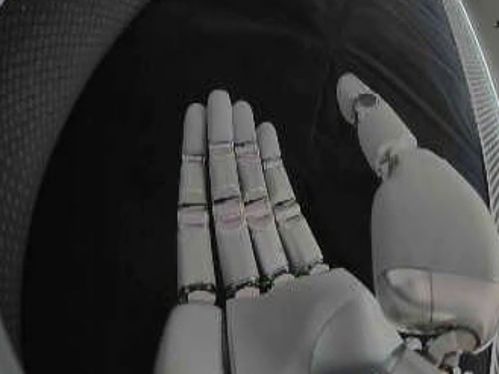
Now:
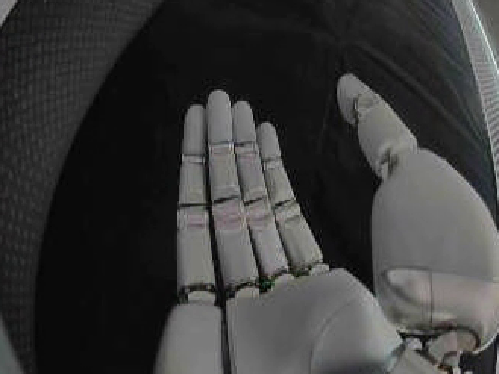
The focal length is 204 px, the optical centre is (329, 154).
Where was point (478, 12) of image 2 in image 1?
[470, 17]
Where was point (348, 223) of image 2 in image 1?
[337, 228]
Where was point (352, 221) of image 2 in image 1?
[341, 227]
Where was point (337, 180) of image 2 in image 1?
[326, 185]
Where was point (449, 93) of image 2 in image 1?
[440, 97]
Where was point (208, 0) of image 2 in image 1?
[197, 2]
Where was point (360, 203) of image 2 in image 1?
[349, 208]
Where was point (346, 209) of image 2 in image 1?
[335, 215]
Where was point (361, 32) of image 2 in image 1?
[352, 36]
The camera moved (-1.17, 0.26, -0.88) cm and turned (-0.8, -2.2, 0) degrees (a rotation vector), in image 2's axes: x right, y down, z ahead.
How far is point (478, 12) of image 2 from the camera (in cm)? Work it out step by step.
Match in image 1: (470, 17)
Lens distortion: too large to triangulate
Depth by eye ≈ 209.4 cm
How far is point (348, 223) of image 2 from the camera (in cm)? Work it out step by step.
Match in image 1: (337, 228)
Lens distortion: too large to triangulate
Depth by eye ≈ 67.0 cm
